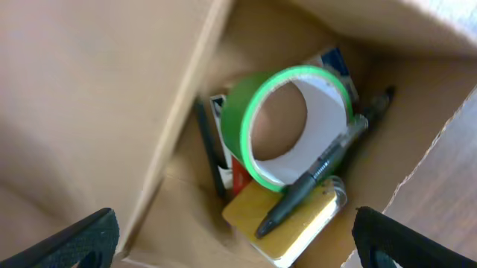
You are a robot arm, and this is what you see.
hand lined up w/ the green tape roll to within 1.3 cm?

No

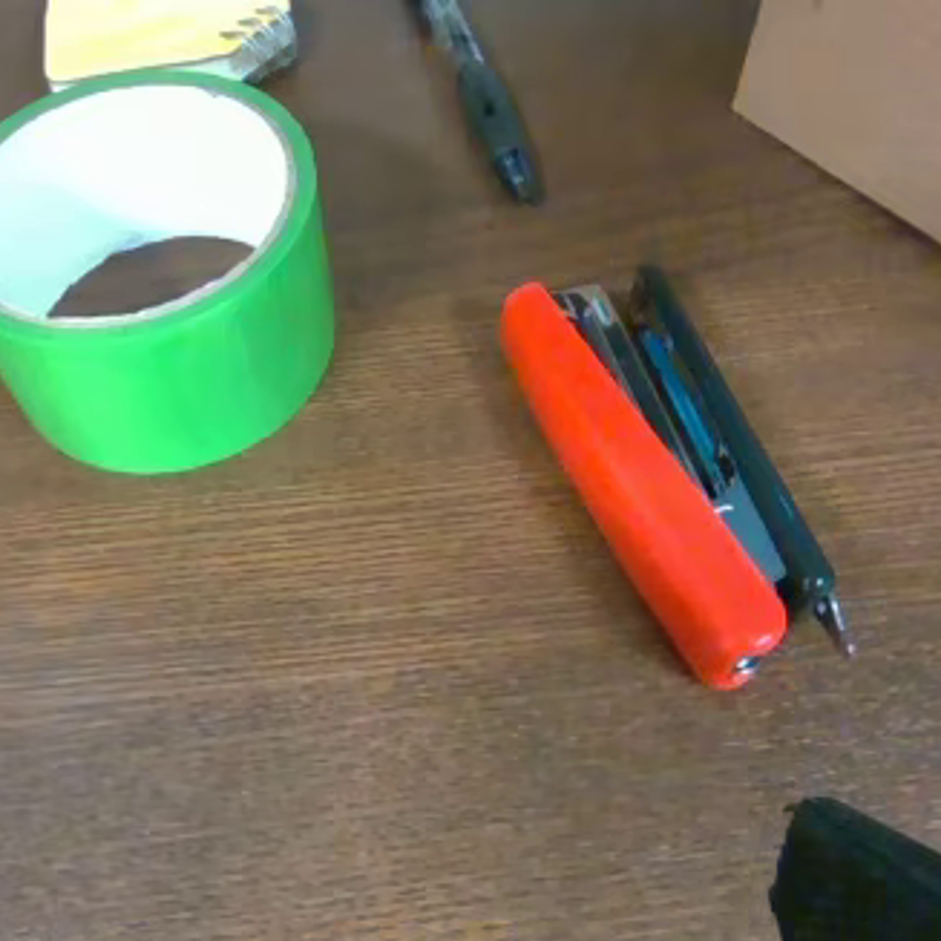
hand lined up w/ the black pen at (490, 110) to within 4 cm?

No

